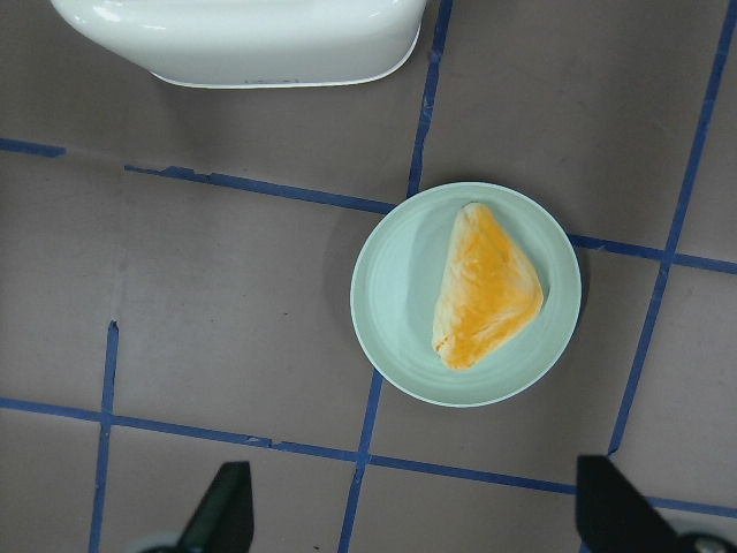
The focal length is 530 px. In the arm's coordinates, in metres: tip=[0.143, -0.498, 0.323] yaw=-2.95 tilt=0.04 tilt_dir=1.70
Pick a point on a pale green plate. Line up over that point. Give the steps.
Pale green plate: pixel (397, 275)
Going straight down, the gripper lands at: (386, 295)
Offset right in the picture ~ 0.011 m
Offset up in the picture ~ 0.018 m
Picture right, in the arm's axes = (cos(yaw), sin(yaw)) = (cos(-2.95), sin(-2.95)) = (-0.982, -0.190)
Picture up, in the arm's axes = (-sin(yaw), cos(yaw)) = (0.190, -0.982)
Move = offset right * picture right + offset up * picture up = 0.011 * (-0.982, -0.190) + 0.018 * (0.190, -0.982) = (-0.007, -0.020) m
New position = tip + move = (0.143, -0.498) + (-0.007, -0.020) = (0.136, -0.518) m
Length of the move = sqrt((-0.007)**2 + (-0.020)**2) = 0.021 m
Lined up already (within 0.02 m)? 0.021 >= 0.02, so no
